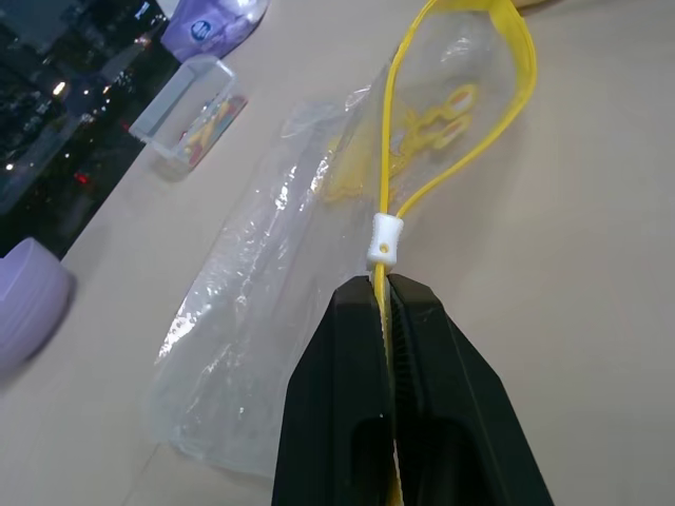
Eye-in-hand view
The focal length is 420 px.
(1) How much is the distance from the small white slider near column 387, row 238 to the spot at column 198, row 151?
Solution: Approx. 0.328 m.
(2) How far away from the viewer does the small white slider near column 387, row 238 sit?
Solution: Approx. 0.097 m.
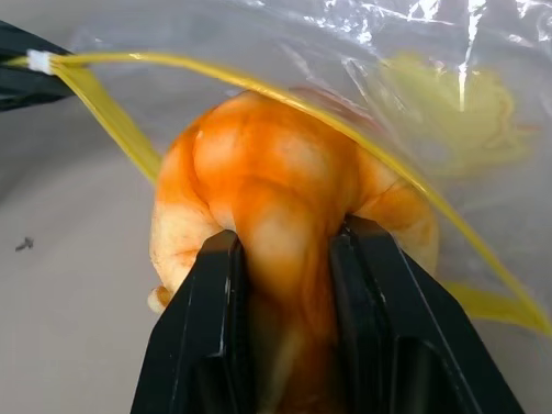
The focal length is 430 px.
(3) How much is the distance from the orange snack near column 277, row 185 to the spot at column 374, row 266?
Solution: Approx. 0.023 m.
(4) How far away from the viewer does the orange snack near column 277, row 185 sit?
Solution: Approx. 0.082 m.
